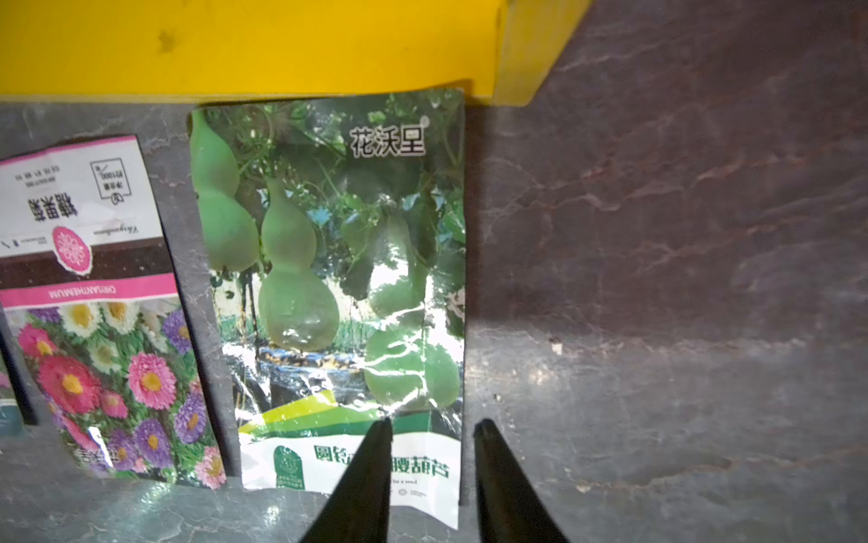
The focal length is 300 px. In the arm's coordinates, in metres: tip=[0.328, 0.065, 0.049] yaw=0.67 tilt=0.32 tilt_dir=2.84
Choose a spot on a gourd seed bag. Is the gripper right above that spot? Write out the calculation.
Gourd seed bag: at (329, 282)
Where the gripper would land: (445, 376)
Offset right in the picture ≈ -0.052 m
Offset up in the picture ≈ 0.036 m
Picture right, in the arm's axes = (cos(yaw), sin(yaw)) = (cos(0.67), sin(0.67)) = (0.784, 0.621)
Picture up, in the arm's axes = (-sin(yaw), cos(yaw)) = (-0.621, 0.784)
Move = offset right * picture right + offset up * picture up = -0.052 * (0.784, 0.621) + 0.036 * (-0.621, 0.784) = (-0.063, -0.004) m
New position = tip + move = (0.328, 0.065) + (-0.063, -0.004) = (0.265, 0.061) m
Distance to move = sqrt((-0.063)^2 + (-0.004)^2) = 0.063 m
Lined up (within 0.02 m)? 0.063 >= 0.02, so no
